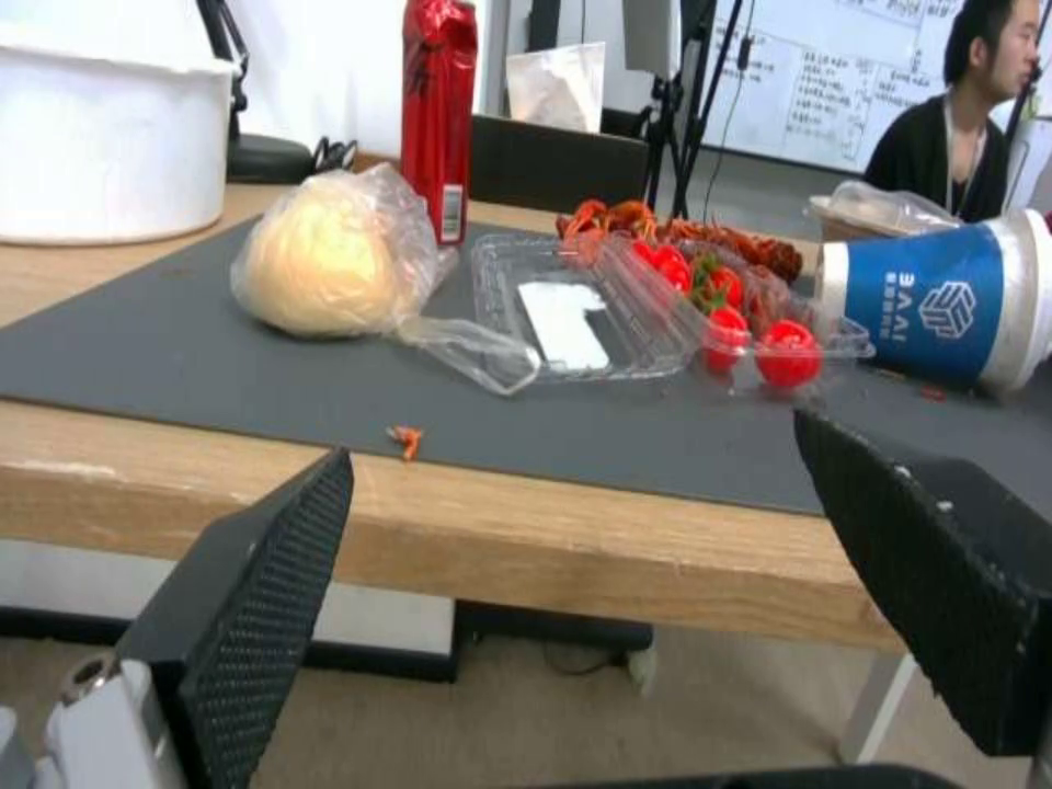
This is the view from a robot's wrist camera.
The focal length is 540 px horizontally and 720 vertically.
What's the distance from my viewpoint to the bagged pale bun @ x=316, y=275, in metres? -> 0.260
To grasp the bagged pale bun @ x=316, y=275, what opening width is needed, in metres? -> 0.077
